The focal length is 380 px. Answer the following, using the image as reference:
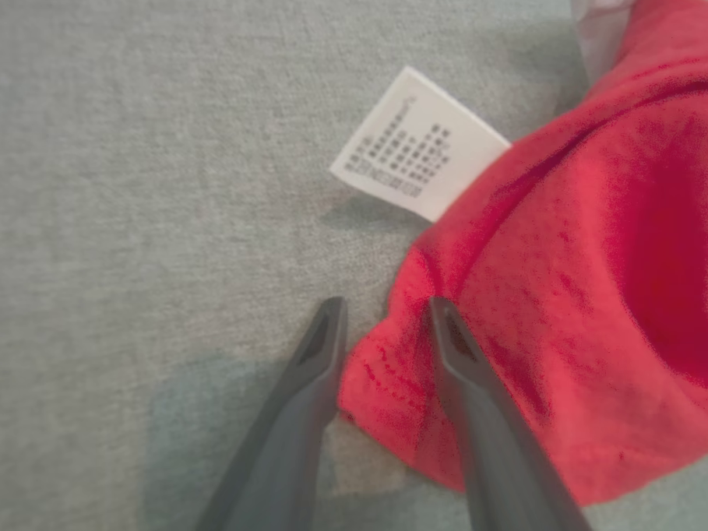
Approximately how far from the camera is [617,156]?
0.270ft

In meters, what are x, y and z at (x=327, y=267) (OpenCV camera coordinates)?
(-0.006, 0.001, 0.094)

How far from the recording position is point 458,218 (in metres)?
0.099

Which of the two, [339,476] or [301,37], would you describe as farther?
[301,37]

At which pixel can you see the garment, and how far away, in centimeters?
(635, 279), 8.9 centimeters

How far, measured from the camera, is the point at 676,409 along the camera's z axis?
0.270 ft

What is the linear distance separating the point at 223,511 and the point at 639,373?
9.0 centimetres

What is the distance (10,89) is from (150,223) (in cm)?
4.5

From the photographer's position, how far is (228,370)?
0.082 metres

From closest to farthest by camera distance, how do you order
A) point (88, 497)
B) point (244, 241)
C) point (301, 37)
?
point (88, 497)
point (244, 241)
point (301, 37)

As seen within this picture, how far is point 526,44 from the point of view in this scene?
5.97 inches

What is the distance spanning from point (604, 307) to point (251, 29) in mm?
120

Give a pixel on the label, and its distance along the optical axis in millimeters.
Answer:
(419, 143), 79 millimeters

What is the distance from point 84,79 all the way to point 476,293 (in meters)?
0.108

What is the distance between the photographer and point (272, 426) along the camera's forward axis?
0.068m

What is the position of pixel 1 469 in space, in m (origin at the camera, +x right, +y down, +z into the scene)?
(-0.061, 0.035, 0.067)

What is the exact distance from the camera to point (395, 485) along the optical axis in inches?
3.25

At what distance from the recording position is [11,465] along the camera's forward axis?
0.068 m

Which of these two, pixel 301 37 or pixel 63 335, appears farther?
pixel 301 37
